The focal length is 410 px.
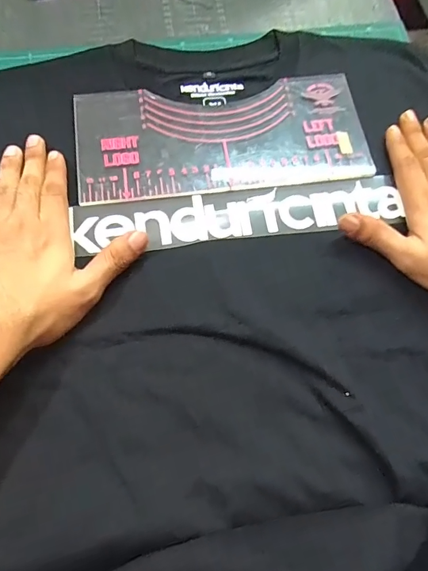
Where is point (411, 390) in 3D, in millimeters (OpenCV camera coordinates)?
(143, 76, 302)

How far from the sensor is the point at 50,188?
1.087ft

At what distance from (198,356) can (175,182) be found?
0.152 meters

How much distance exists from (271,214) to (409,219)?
11.3 centimetres

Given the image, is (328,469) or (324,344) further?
(324,344)

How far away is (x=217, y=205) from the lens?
0.351 meters

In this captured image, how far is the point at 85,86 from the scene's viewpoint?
386 mm

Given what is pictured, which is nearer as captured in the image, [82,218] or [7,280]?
[7,280]

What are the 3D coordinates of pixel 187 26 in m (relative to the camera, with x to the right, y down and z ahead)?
(-0.027, -0.272, 0.436)

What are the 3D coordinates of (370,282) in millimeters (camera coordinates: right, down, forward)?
(126, -2, 334)

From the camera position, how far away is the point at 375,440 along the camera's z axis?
28.3 centimetres

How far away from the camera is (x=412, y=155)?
35.4cm

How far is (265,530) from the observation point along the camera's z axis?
0.845ft

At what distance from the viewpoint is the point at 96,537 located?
0.864 ft

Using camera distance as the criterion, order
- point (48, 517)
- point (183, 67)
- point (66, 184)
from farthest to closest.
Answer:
point (183, 67) → point (66, 184) → point (48, 517)

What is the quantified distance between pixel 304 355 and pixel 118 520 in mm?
166

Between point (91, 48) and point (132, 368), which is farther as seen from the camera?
point (91, 48)

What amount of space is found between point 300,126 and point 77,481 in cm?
34.1

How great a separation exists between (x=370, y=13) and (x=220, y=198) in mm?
294

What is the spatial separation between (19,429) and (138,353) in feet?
0.304

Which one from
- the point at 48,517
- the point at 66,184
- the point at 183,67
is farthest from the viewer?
the point at 183,67

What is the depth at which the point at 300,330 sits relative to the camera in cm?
31.4

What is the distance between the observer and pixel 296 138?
0.377 meters
